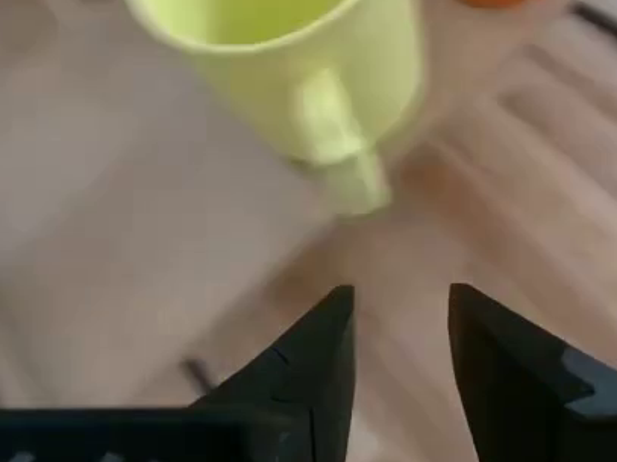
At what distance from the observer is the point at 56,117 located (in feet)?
0.906

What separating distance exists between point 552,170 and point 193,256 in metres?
0.249

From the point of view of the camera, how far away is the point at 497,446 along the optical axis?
7.6cm

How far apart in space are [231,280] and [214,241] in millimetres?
20

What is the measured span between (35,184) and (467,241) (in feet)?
0.854

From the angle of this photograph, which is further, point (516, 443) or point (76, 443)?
point (516, 443)

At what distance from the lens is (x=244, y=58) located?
0.136m

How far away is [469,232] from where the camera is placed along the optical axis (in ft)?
1.092

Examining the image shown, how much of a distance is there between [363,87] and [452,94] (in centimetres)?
6.2

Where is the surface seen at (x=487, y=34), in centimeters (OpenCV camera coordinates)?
(8.1, -8.9, 21.2)

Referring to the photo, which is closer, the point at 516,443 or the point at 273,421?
the point at 273,421

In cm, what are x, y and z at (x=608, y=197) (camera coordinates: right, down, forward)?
(20.3, -2.2, 31.0)

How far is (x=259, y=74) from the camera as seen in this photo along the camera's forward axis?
0.466ft

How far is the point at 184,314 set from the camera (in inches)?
8.67

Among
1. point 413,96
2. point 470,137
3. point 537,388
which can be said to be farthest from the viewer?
point 470,137

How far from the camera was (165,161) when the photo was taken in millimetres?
246

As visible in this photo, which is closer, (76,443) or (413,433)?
(76,443)

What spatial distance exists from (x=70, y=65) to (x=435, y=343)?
275 mm

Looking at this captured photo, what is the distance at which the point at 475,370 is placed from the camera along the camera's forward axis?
0.085 metres

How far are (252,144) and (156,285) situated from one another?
77 mm

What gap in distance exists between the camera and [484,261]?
324mm

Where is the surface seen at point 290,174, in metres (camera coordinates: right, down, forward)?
(-0.008, -0.025, 0.221)

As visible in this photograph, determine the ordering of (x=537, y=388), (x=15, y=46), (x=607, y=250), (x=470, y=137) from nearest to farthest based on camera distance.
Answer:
(x=537, y=388)
(x=607, y=250)
(x=470, y=137)
(x=15, y=46)
